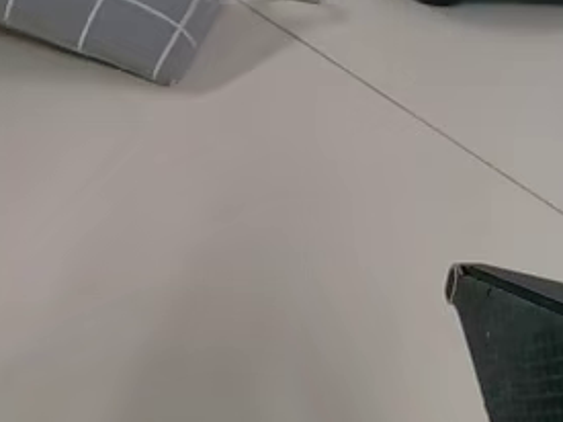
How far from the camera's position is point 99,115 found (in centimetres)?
35.7

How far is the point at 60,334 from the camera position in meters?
0.240

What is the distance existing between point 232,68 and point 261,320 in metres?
0.185

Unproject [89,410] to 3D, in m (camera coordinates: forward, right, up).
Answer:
(0.218, -0.053, -0.056)

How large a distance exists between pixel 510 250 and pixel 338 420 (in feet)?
0.382

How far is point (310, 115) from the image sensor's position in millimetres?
384

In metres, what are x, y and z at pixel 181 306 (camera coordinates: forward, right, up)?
(0.261, -0.033, -0.031)

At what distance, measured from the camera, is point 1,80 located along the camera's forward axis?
369 millimetres

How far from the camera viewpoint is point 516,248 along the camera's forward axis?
31.8 centimetres

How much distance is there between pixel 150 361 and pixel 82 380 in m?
0.022

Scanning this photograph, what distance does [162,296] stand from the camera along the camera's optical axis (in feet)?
0.863

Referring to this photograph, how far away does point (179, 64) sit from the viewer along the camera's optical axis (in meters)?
0.388

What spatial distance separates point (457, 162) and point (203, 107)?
114 mm

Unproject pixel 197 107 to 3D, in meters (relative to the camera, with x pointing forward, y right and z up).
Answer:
(0.374, -0.040, 0.048)

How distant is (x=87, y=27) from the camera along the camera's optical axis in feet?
1.236

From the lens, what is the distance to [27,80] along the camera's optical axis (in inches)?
14.67
